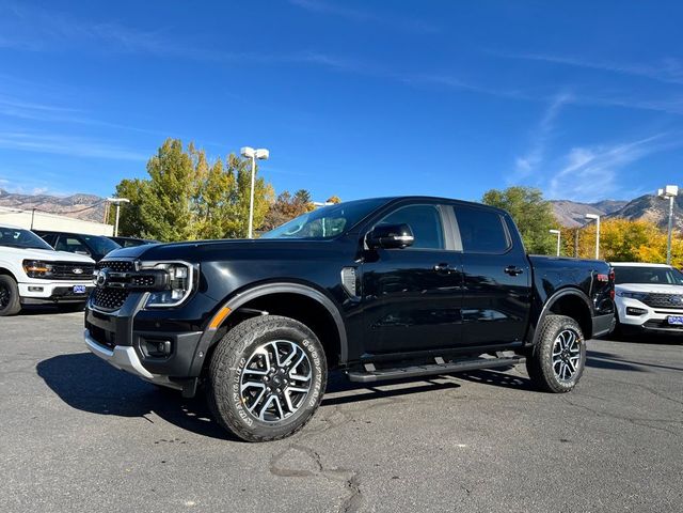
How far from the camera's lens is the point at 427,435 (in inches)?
157

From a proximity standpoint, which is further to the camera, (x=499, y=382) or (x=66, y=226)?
(x=66, y=226)

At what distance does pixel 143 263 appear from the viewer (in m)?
3.70

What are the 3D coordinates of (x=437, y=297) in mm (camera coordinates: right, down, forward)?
(796, 342, 4547)

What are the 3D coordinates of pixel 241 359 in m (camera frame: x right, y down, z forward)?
(-0.66, 0.68, 3.59)

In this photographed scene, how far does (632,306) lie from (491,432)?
7444 mm

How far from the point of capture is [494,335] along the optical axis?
500 centimetres

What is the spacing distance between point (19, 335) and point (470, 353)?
6.51m

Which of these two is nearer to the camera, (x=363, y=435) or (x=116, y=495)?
(x=116, y=495)

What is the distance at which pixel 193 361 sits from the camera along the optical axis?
3.51 m

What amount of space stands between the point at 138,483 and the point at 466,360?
2.89m

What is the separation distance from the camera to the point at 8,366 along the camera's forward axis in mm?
5762

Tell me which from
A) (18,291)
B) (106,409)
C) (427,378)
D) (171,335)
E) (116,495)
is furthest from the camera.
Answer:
(18,291)

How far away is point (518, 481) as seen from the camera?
3199 millimetres

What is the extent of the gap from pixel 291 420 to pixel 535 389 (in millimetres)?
2991

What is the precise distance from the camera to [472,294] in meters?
4.80

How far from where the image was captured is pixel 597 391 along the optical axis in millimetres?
5688

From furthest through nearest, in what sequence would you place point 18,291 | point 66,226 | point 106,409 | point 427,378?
point 66,226 → point 18,291 → point 427,378 → point 106,409

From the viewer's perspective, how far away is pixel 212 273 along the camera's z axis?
3.59 m

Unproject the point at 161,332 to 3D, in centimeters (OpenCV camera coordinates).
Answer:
(-115, 49, 350)

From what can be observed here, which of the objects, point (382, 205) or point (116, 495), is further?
point (382, 205)

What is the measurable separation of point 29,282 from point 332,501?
9.03 metres

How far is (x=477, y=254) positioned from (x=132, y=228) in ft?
151
